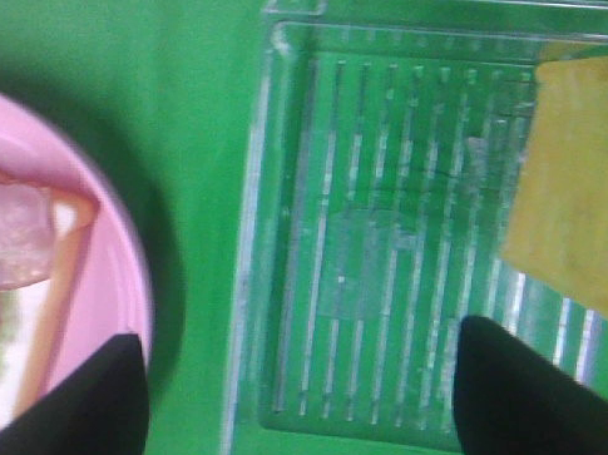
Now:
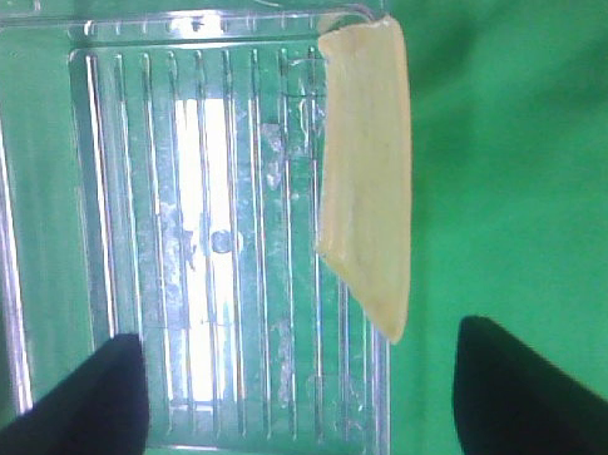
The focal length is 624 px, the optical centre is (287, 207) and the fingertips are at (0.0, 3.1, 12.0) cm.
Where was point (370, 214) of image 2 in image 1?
[604, 224]
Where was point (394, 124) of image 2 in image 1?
out of view
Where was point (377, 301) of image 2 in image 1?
out of view
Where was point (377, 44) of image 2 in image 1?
out of view
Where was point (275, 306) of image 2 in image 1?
[449, 306]
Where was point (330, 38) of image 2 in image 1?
[565, 65]
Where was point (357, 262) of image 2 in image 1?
[571, 267]
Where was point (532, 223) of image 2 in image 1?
out of view
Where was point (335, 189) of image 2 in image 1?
[537, 202]
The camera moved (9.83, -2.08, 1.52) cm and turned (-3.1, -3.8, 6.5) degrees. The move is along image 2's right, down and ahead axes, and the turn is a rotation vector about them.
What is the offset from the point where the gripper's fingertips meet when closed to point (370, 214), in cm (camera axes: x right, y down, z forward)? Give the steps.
Same point in image 1: (604, 224)
Lens distortion: small
Corrected for the turn = (604, 224) rotated by (3.1, 3.8, -6.5) degrees = (656, 150)
Disparity in x = 656 - 370 = 286 px
Pixels from centre = 656 - 287 = 369 px
Depth = (focal length * move right - pixels from centre * move ahead) / disparity = (624 * 9.83 - 369 * 1.52) / 286 = (6133.92 - 560.88) / 286 = 5573.04 / 286 = 19.5 cm
Right of the camera = (x - centre x) * depth / focal length = (370 - 287) * 19.5 / 624 = 2.6 cm
Down from the camera = (y - centre y) * depth / focal length = (214 - 207) * 19.5 / 624 = 0.2 cm
Offset = (right, down, depth) - fingertips = (2.6, 0.2, 19.5) - (0.0, 3.1, 12.0) = (2.6, -2.9, 7.5) cm
Is that point where the fingertips would close? no
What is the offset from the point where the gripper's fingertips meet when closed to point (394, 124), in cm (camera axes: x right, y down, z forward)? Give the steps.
Same point in image 1: out of view, so can't triangulate
Estimated depth: about 17.1 cm
Right of the camera = (x - centre x) * depth / focal length = (394 - 287) * 17.1 / 624 = 2.9 cm
Down from the camera = (y - centre y) * depth / focal length = (124 - 207) * 17.1 / 624 = -2.3 cm
Offset = (right, down, depth) - fingertips = (2.9, -2.3, 17.1) - (0.0, 3.1, 12.0) = (2.9, -5.4, 5.1) cm
Is that point where the fingertips would close? no
